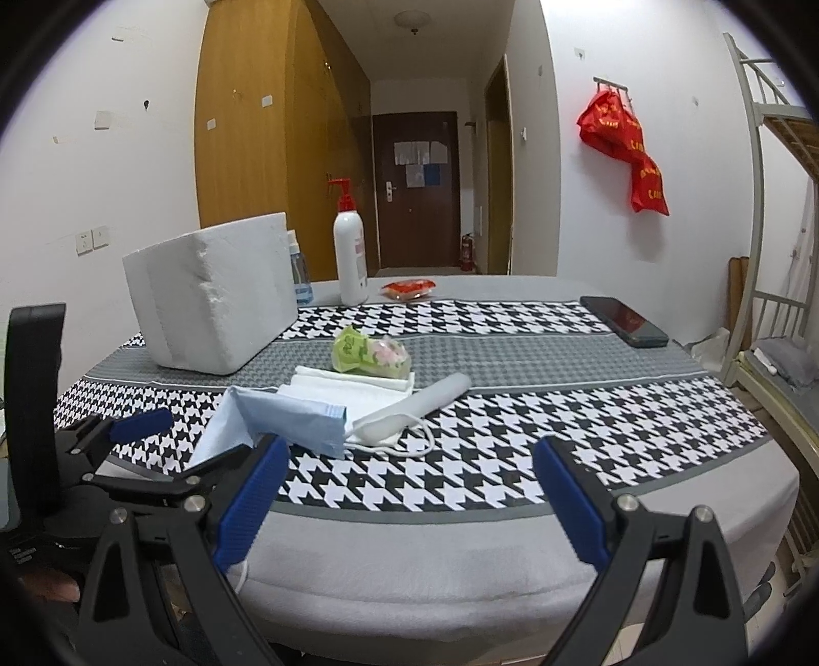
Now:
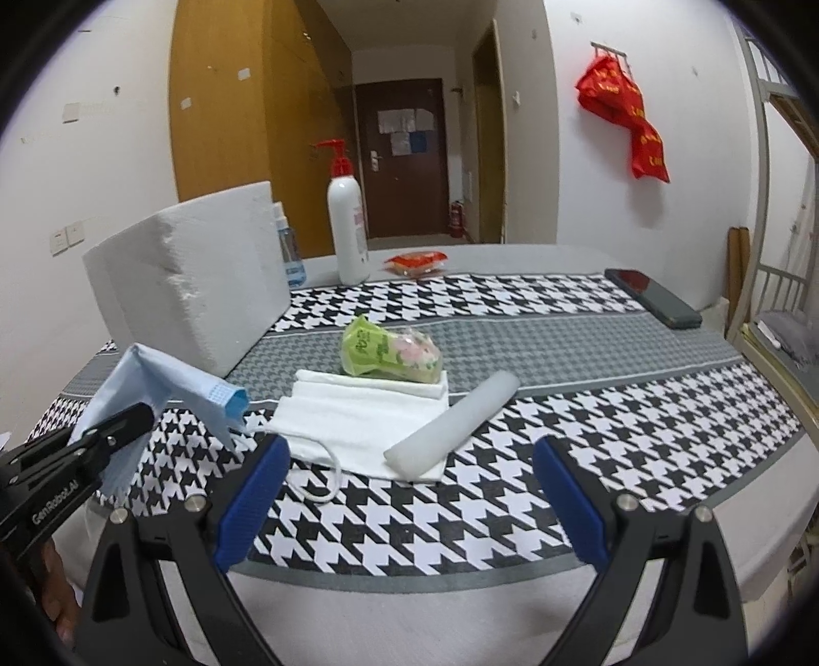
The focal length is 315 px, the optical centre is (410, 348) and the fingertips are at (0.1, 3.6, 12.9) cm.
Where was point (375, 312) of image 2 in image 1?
[367, 328]
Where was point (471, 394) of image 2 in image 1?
[428, 388]
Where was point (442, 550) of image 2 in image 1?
[385, 494]
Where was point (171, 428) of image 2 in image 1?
[188, 404]
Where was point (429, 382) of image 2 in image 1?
[397, 378]
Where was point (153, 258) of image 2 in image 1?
[189, 267]
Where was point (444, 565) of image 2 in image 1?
[385, 505]
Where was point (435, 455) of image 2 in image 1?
[392, 429]
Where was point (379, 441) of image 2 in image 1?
[352, 417]
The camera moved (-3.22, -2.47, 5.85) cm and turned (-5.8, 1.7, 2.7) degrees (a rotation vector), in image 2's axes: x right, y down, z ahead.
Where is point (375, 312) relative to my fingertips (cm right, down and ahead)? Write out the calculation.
Same point in image 1: (367, 328)
Lens distortion: small
Without the rotation = (367, 328) rotated by (5.8, -1.7, -2.7) degrees = (355, 298)
Disparity in x = 355 - 375 = -20 px
Pixels from centre = 355 - 410 = -55 px
Depth = (focal length * move right - pixels from centre * move ahead) / disparity = (315 * (-3.22) - (-55) * 5.85) / (-20) = (-1014.3 - (-321.75)) / (-20) = -692.55 / (-20) = 34.6 cm
Right of the camera = (x - centre x) * depth / focal length = (375 - 410) * 34.6 / 315 = -3.8 cm
Down from the camera = (y - centre y) * depth / focal length = (312 - 348) * 34.6 / 315 = -4.0 cm
From the fingertips = (right, down, depth) - fingertips = (-3.8, -4.0, 34.6) - (0.1, 3.6, 12.9) = (-3.9, -7.6, 21.7) cm
Between the fingers? no
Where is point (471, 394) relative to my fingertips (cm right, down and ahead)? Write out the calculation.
Same point in image 1: (428, 388)
Lens distortion: small
Without the rotation = (428, 388) rotated by (5.8, -1.7, -2.7) degrees = (420, 355)
Disparity in x = 420 - 471 = -51 px
Pixels from centre = 420 - 410 = 10 px
Depth = (focal length * move right - pixels from centre * move ahead) / disparity = (315 * (-3.22) - 10 * 5.85) / (-51) = (-1014.3 - 58.5) / (-51) = -1072.8 / (-51) = 21.0 cm
Right of the camera = (x - centre x) * depth / focal length = (471 - 410) * 21.0 / 315 = 4.1 cm
Down from the camera = (y - centre y) * depth / focal length = (394 - 348) * 21.0 / 315 = 3.1 cm
From the fingertips = (right, down, depth) - fingertips = (4.1, 3.1, 21.0) - (0.1, 3.6, 12.9) = (4.0, -0.5, 8.1) cm
Between the fingers? no
